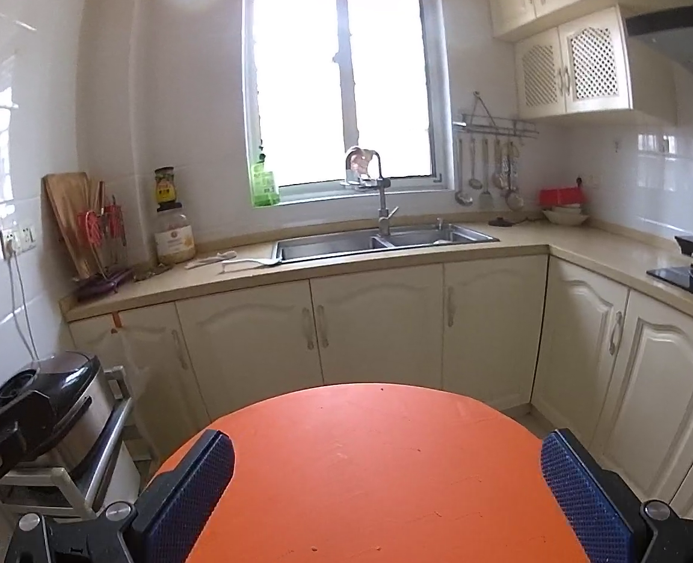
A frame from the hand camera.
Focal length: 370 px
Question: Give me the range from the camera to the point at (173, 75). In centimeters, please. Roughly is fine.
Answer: 137 cm

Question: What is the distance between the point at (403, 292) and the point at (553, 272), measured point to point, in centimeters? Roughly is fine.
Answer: 59 cm

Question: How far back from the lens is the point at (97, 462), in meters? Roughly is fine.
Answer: 0.64 m

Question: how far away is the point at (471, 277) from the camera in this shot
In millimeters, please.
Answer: 1220 mm

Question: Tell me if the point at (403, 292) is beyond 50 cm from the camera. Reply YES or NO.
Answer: YES

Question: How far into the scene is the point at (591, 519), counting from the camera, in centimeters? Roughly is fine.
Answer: 6 cm

